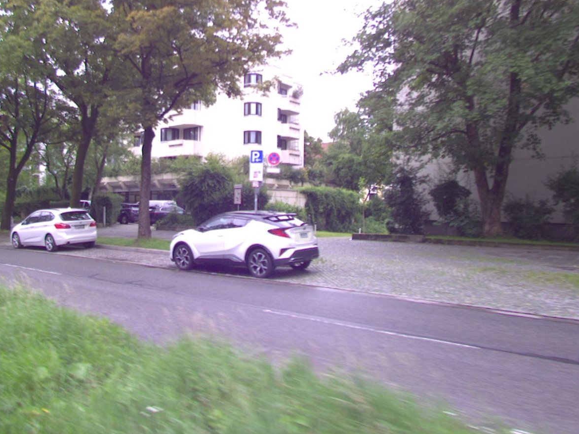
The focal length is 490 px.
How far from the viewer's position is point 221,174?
27.9m

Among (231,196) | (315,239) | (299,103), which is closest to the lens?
(315,239)

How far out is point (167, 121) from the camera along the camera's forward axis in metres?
18.1

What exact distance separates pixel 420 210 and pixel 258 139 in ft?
96.1

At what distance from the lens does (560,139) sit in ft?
70.7

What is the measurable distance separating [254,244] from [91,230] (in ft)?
30.4

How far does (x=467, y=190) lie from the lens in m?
22.6

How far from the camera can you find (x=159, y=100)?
1714 cm

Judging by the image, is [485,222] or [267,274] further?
[485,222]

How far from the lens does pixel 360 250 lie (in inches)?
670

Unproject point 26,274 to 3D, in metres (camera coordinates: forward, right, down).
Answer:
(10.83, -6.07, 1.30)

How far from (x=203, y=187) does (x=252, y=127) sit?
22.8m

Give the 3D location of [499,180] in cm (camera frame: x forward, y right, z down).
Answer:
(2288, 915, -160)

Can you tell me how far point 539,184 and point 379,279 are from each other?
1380 cm

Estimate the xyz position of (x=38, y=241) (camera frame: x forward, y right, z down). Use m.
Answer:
(17.65, -9.43, 0.91)

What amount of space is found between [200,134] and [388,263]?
35.4 m

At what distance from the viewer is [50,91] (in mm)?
30842

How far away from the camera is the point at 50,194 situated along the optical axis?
37.8m

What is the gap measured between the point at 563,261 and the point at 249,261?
28.6ft

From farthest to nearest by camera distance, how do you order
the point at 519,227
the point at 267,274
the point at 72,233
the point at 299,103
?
the point at 299,103, the point at 519,227, the point at 72,233, the point at 267,274

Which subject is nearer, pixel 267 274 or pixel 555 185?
pixel 267 274

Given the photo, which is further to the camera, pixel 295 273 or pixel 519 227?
pixel 519 227

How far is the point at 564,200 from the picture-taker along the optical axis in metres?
19.3
